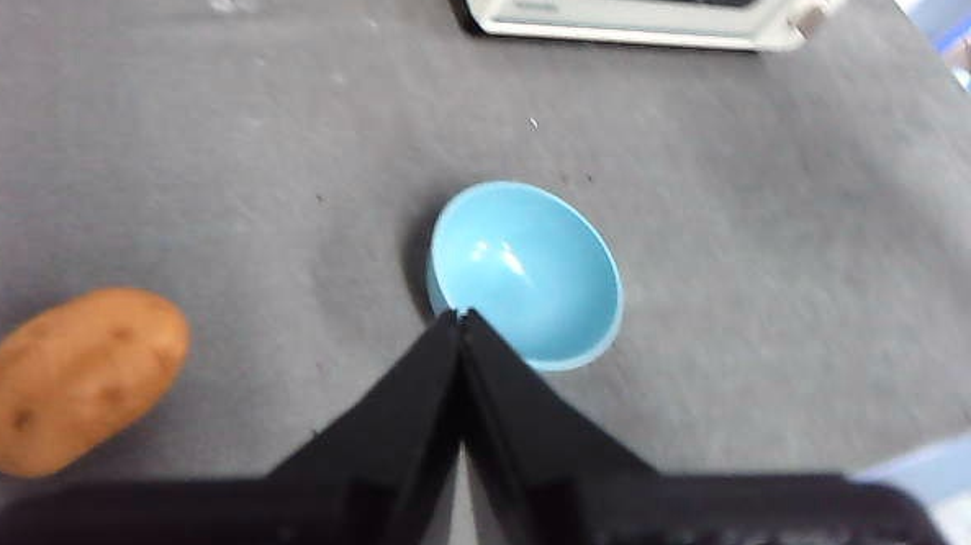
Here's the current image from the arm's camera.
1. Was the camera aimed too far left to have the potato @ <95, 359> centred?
No.
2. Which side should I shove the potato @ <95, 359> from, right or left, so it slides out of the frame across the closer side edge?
Right.
